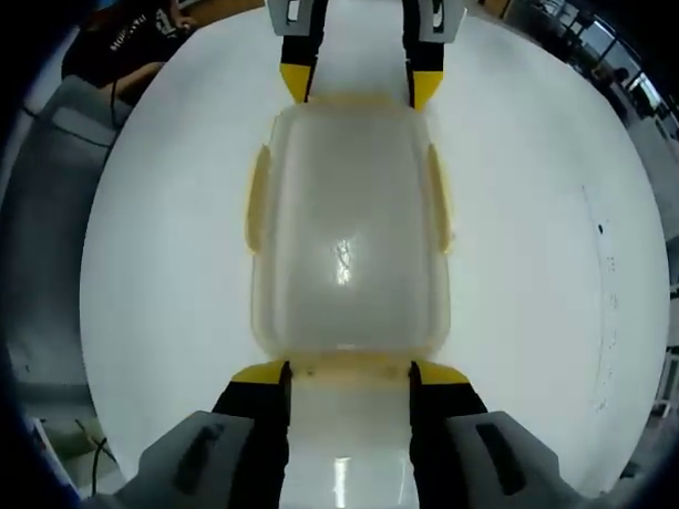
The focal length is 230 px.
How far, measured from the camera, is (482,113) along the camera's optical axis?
0.523 ft

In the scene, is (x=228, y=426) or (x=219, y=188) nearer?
(x=228, y=426)

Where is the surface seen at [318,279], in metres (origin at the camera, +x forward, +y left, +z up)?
(0.129, 0.012, -0.014)

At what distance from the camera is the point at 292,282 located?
0.131 meters

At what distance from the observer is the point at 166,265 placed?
0.140 metres

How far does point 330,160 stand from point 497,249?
0.127 metres

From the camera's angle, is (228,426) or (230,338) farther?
(230,338)

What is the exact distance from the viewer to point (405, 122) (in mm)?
153

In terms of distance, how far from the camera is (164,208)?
14.9 cm

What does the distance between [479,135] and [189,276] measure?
0.815ft

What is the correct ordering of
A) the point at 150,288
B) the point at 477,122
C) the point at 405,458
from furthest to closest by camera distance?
1. the point at 477,122
2. the point at 150,288
3. the point at 405,458

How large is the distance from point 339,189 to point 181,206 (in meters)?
0.123

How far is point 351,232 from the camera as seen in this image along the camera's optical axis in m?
0.133

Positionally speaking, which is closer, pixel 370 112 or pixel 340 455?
pixel 340 455

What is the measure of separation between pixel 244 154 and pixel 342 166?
0.253ft

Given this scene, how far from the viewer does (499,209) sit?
0.139 metres

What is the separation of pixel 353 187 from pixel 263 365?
11.1cm

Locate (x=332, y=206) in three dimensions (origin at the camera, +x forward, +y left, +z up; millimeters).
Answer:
(137, 4, 28)

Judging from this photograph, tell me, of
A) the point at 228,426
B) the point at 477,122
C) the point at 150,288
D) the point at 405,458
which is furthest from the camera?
the point at 477,122

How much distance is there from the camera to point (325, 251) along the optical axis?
13.2cm

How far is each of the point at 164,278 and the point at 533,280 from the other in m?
0.272

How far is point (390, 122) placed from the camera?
0.497 ft

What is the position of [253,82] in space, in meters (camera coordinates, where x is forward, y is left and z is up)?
(0.175, 0.087, 0.172)
